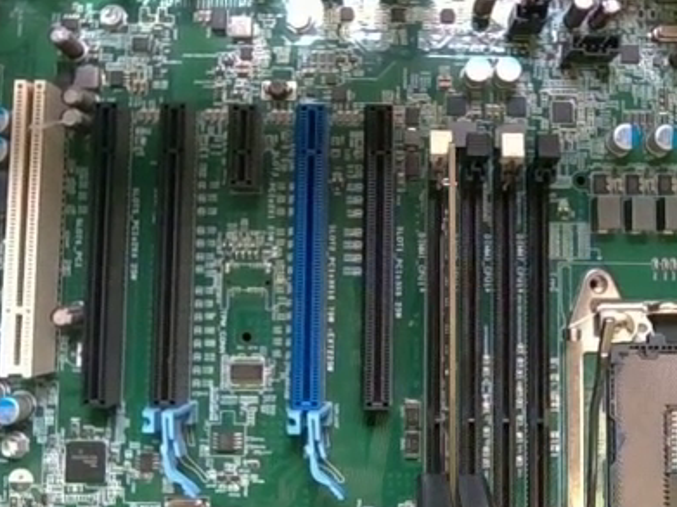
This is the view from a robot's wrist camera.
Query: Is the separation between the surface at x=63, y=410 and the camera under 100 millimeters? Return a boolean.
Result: false
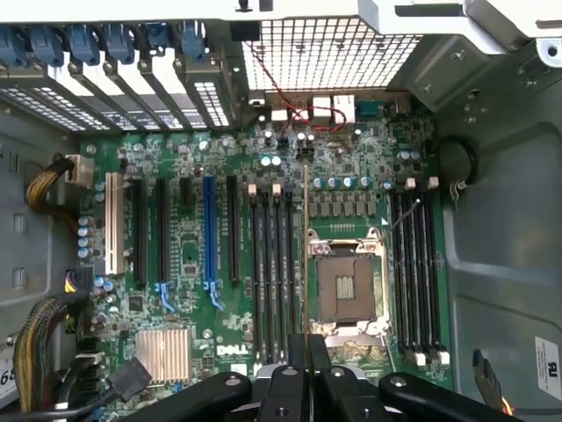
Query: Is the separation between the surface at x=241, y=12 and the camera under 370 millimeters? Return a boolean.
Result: true
